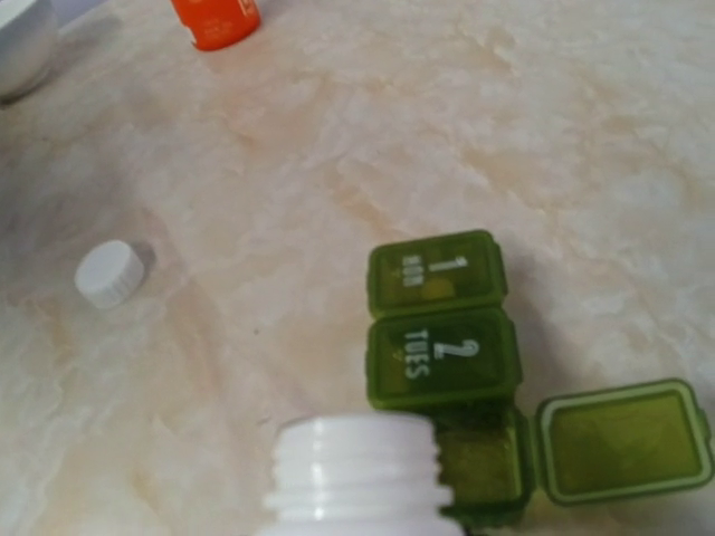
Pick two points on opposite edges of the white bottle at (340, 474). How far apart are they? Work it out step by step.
Actual size ~ 2.5 cm
Edges: (274, 474), (437, 474)
Size in the image = 437 - 274 = 163 px
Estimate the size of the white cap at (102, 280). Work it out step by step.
Actual size ~ 2.9 cm
Edges: (85, 297), (133, 250)
Size in the image = sqrt((133 - 85)**2 + (297 - 250)**2) = 67 px
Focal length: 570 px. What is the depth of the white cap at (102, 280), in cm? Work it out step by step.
Distance from the camera = focal length * actual size / size in the image = 570 * 2.9 / 67 = 24.7 cm
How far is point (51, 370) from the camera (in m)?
0.22
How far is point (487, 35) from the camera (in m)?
0.30
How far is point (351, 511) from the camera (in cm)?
7.2
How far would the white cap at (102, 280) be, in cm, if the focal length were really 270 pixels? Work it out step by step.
Distance from the camera = focal length * actual size / size in the image = 270 * 2.9 / 67 = 11.7 cm
